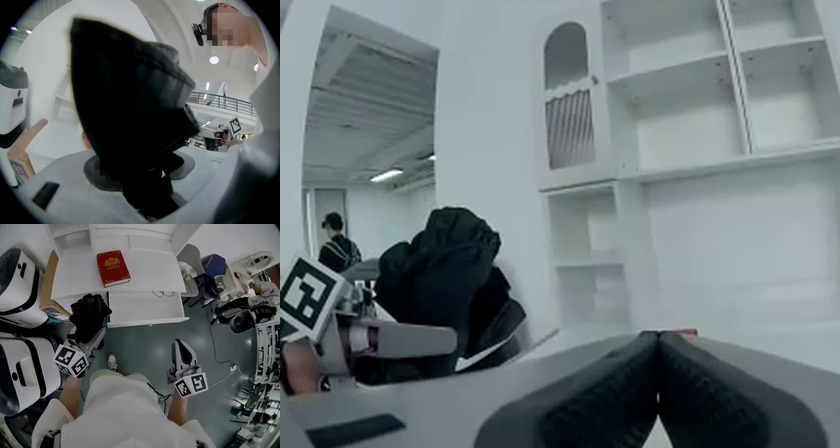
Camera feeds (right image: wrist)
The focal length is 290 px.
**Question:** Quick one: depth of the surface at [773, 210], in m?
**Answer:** 0.798 m

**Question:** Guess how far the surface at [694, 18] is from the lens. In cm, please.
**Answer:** 86.9 cm

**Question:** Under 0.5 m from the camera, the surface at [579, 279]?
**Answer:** no

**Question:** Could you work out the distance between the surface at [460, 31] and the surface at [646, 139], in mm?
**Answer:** 1550 mm

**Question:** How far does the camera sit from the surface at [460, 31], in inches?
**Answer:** 68.5 in

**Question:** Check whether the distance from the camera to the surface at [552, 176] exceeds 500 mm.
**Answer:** yes

